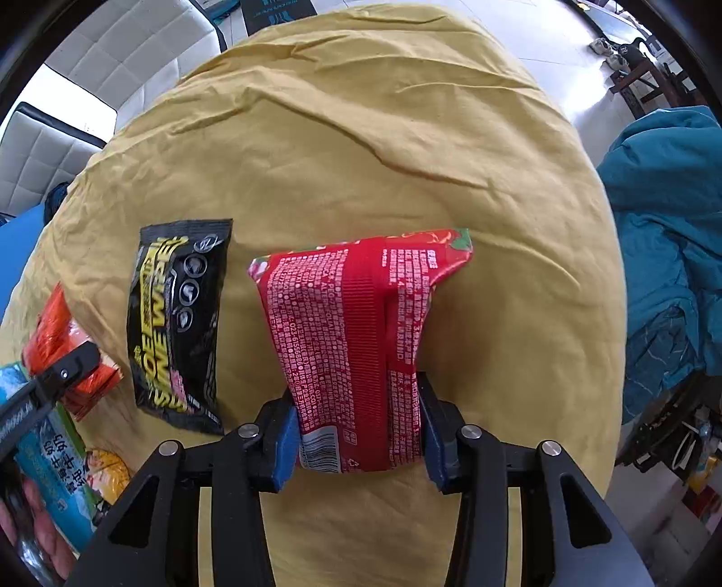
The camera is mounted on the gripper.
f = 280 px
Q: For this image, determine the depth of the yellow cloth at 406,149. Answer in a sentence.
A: The range from the camera to the yellow cloth at 406,149 is 11.1 centimetres.
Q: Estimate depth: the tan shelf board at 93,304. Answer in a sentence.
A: The camera can't see the tan shelf board from here.
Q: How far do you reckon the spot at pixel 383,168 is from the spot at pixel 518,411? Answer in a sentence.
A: The distance separating the spot at pixel 383,168 and the spot at pixel 518,411 is roughly 12.7 centimetres.
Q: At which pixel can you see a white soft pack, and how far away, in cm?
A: I don't see any white soft pack in this image.
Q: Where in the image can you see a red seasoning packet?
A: 357,343
